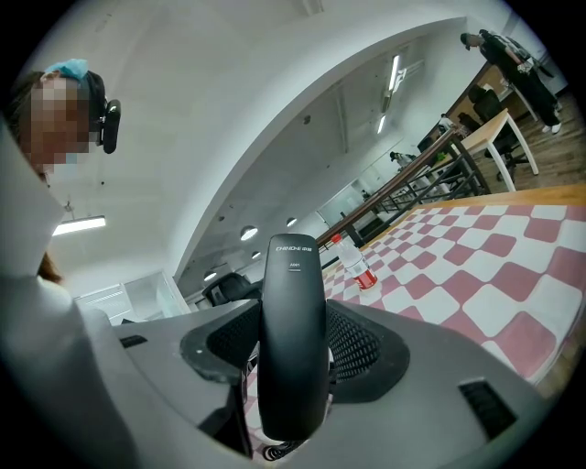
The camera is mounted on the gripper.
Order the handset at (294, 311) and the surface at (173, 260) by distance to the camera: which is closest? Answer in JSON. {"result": "handset at (294, 311)"}
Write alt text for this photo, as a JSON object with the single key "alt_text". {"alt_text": "Fisheye view of a gripper holding an upright device beside a table with a checked cloth, in a bright room with people nearby."}
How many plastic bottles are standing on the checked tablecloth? One.
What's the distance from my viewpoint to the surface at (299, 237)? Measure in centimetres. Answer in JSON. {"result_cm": 13.9}
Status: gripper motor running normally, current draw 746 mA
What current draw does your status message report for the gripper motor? 746 mA
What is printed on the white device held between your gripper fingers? The device is black, with small pale lettering on it.
